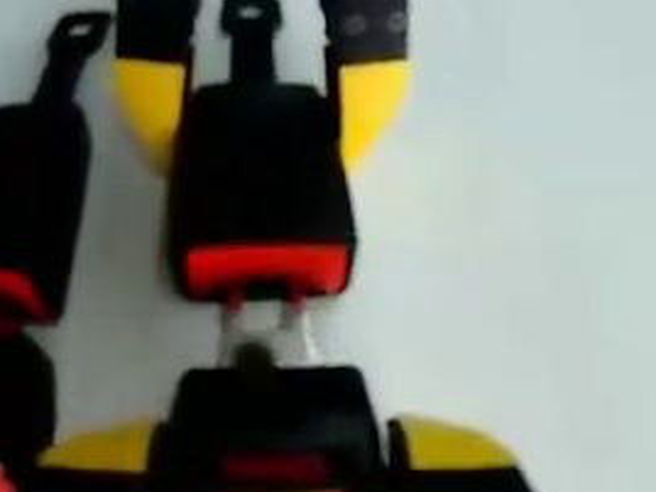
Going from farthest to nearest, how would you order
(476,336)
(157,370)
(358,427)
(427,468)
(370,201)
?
(370,201), (476,336), (157,370), (358,427), (427,468)

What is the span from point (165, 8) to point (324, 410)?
108 millimetres

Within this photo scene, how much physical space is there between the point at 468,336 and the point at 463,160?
0.072 metres

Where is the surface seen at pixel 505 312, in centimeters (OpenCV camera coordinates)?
(5.9, 2.2, 16.5)

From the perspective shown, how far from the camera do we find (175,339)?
14.3 centimetres

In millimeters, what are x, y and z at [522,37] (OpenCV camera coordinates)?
(109, -109, 252)

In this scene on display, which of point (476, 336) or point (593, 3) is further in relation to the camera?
point (593, 3)

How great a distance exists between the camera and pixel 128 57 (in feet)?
0.418

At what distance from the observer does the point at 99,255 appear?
15.2 cm

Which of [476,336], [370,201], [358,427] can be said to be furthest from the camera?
[370,201]

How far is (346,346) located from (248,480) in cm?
5.7

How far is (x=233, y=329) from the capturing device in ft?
0.450

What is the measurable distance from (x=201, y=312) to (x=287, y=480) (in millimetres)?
62

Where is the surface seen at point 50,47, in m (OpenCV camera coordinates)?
(-0.120, -0.087, 0.192)

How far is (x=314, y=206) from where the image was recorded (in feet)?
0.457

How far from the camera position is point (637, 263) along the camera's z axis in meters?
0.185

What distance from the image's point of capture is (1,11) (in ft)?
0.693

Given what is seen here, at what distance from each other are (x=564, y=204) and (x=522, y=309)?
55 mm

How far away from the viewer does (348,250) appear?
0.137 metres

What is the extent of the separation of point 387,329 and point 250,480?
0.068 metres

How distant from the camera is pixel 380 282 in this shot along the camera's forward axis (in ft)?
0.538

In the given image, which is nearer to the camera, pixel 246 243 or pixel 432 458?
pixel 432 458

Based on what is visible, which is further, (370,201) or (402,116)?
(402,116)
